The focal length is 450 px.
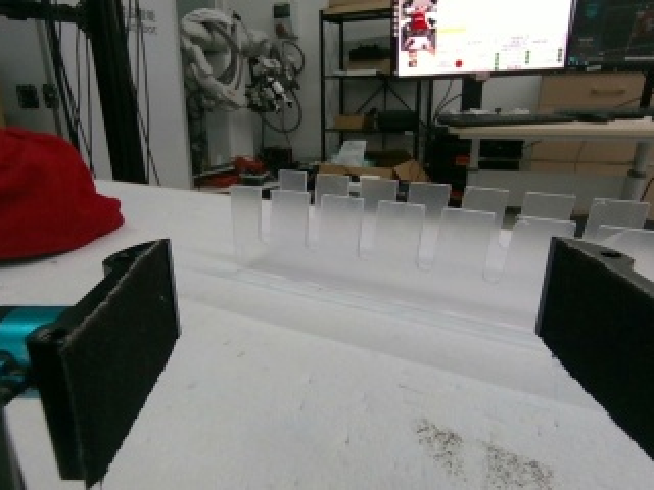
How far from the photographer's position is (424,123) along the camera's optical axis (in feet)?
10.595

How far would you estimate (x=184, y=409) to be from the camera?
19.1 cm

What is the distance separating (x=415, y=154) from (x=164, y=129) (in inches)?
65.11

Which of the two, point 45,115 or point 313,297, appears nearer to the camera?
point 313,297

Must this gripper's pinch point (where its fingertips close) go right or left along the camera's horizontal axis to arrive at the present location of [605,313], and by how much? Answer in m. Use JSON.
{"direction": "right", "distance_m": 0.045}

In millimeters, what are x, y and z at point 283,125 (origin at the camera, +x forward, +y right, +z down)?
(3602, -359, -972)

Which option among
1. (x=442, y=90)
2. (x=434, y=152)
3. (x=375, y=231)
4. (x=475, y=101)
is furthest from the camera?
(x=442, y=90)

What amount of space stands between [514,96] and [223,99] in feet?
6.218

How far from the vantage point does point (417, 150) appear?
3101 mm

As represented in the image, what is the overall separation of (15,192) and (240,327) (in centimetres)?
24.0

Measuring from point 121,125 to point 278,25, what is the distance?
2.400m

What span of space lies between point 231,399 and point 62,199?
0.275m

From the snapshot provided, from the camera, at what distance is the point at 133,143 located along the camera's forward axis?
54.48 inches

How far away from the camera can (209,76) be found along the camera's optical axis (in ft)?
9.444

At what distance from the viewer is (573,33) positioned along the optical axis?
1.545 metres

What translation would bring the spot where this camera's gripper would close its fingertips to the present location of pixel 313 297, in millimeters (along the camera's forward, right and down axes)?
(181, -13, 28)

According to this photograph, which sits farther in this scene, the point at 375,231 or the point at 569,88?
the point at 569,88

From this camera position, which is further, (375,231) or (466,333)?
(375,231)

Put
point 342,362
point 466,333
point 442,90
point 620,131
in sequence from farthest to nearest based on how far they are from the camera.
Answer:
1. point 442,90
2. point 620,131
3. point 466,333
4. point 342,362

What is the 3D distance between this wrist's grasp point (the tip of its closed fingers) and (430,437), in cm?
10.0

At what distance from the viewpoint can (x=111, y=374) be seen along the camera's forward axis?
0.071 m

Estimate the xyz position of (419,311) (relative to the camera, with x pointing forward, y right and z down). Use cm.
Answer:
(27.3, 5.6, 4.0)

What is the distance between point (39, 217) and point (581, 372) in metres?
0.396

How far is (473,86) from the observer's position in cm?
177.3

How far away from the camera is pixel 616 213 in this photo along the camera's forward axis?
8.82 inches

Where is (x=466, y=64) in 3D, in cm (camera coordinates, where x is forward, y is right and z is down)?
(167.2, 52.1, -67.5)

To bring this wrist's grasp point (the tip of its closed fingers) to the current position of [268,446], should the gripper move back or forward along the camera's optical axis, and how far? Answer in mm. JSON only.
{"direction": "forward", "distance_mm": 59}
